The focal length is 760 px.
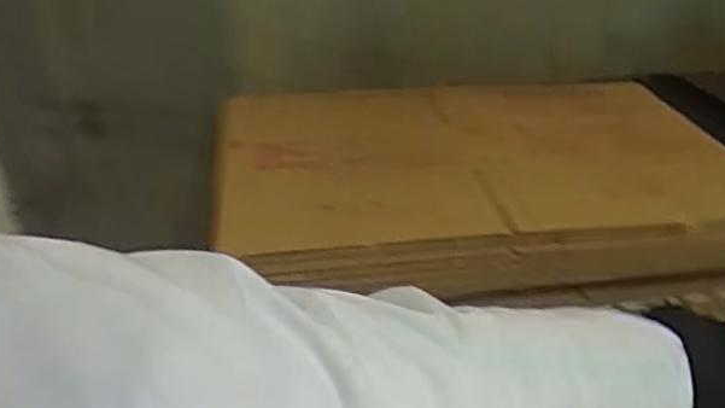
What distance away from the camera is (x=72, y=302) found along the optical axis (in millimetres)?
215

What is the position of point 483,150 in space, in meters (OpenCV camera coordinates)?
(0.127, -0.057, 0.795)

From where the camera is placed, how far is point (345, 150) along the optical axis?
0.751 m

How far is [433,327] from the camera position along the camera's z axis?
322mm

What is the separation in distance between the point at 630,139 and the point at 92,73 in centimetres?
66.2

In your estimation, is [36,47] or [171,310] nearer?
[171,310]

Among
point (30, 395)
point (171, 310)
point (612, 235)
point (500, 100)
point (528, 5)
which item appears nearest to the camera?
point (30, 395)

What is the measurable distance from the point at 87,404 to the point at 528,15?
0.898 metres

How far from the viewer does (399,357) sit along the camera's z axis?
0.301m

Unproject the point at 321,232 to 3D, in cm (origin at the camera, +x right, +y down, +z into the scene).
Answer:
(-3.6, 2.5, 68.3)

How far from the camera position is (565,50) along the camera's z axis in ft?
3.617

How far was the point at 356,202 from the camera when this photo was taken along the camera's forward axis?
0.676m

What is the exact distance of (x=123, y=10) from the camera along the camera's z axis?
951mm

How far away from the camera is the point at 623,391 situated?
34.4cm

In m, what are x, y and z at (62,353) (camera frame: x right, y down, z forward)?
(-0.077, 0.038, 0.201)

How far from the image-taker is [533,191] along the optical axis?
2.516 ft

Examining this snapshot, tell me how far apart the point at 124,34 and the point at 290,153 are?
1.118 ft

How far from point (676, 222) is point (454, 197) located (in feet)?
0.663

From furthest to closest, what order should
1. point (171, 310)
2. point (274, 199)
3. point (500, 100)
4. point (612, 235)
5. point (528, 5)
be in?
point (528, 5), point (500, 100), point (274, 199), point (612, 235), point (171, 310)

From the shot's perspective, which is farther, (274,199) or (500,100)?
(500,100)

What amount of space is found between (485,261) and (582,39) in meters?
0.563

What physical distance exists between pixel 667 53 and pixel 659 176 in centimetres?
41.8

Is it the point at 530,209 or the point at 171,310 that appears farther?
the point at 530,209
